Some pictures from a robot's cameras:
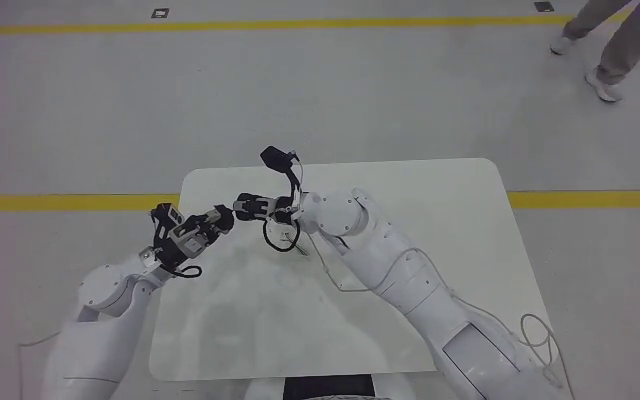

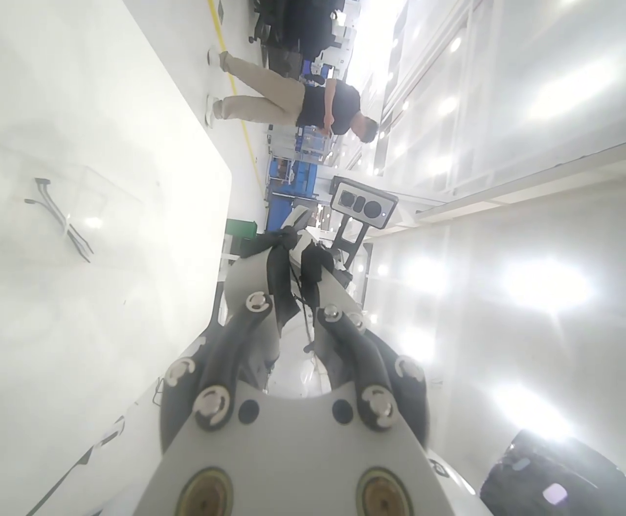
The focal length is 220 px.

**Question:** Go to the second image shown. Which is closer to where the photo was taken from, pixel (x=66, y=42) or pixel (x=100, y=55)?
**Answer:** Pixel (x=66, y=42)

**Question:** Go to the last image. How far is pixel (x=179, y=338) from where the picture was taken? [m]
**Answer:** 0.577 m

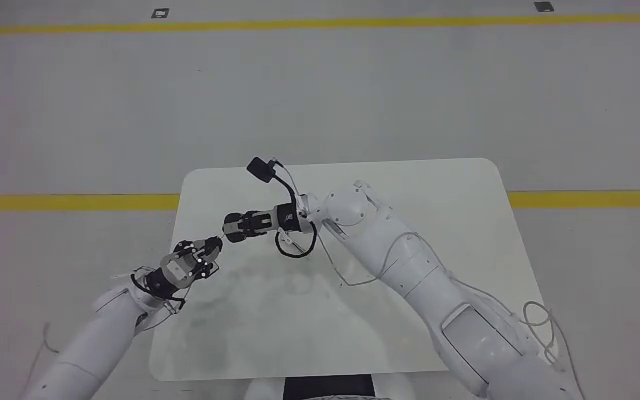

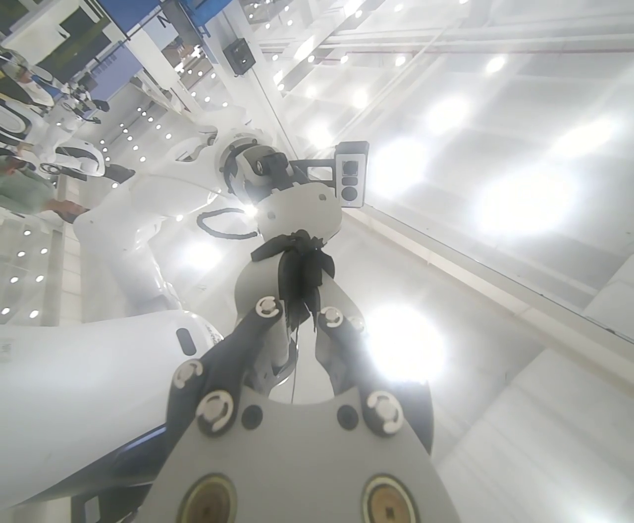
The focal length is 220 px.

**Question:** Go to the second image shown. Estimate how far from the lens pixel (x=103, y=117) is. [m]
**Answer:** 0.262 m

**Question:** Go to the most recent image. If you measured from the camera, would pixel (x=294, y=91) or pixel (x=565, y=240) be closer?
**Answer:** Pixel (x=565, y=240)

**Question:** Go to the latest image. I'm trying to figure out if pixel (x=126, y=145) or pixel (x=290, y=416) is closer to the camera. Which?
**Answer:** Pixel (x=290, y=416)

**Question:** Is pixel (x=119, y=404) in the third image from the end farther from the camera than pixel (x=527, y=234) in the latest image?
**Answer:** No

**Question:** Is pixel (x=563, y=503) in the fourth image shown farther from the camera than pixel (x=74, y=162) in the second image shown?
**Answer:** Yes

